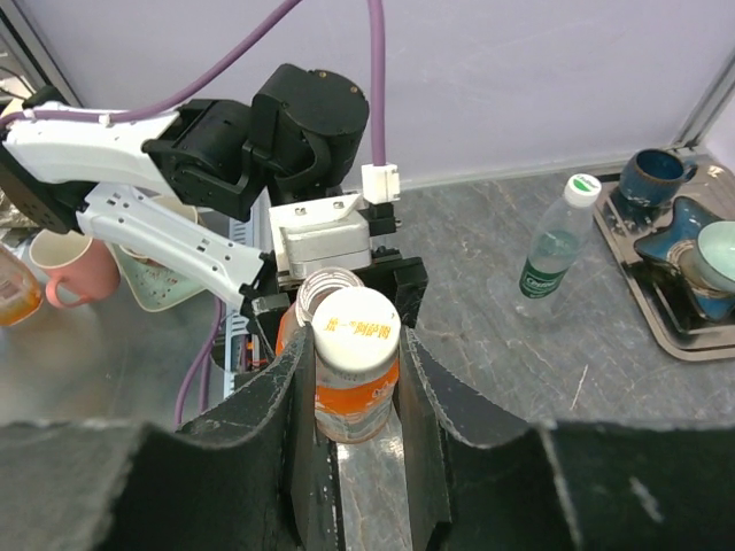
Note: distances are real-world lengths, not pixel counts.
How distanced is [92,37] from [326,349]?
0.633 m

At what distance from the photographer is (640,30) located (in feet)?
2.171

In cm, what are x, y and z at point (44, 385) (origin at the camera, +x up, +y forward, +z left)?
(-14.6, 59.5, 43.1)

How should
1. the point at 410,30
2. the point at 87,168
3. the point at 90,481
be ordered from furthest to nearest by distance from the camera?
the point at 410,30
the point at 87,168
the point at 90,481

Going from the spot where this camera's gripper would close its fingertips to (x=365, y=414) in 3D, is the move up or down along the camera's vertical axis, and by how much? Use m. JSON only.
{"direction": "down", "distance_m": 0.047}

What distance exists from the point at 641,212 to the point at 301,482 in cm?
79.4

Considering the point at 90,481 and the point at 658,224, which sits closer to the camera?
the point at 90,481

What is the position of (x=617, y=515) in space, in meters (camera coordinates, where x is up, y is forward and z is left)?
(-0.016, 0.030, -0.017)

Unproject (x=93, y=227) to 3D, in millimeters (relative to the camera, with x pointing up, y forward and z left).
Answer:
(52, 475, 290)

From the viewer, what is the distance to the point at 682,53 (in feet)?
2.302

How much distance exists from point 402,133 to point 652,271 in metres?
0.439

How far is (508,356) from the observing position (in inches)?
23.25

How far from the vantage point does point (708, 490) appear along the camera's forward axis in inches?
1.22

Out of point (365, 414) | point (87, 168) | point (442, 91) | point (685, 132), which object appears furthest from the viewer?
point (685, 132)

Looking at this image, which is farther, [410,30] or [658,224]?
[658,224]

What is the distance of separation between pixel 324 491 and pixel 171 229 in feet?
1.112

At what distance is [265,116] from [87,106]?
0.516 meters

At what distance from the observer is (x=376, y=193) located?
22.9 centimetres

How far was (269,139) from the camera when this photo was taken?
0.287 meters

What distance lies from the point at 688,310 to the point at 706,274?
5.3cm

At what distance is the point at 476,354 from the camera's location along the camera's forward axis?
595mm

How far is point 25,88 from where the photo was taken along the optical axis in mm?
586

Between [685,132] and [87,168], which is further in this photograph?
[685,132]

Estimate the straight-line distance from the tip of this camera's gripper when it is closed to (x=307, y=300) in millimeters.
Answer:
52

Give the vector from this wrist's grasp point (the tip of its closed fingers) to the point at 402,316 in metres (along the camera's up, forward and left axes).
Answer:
(-0.006, 0.150, -0.026)

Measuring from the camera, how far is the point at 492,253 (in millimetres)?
687

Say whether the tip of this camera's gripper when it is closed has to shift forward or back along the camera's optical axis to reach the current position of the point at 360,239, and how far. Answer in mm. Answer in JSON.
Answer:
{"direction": "forward", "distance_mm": 74}
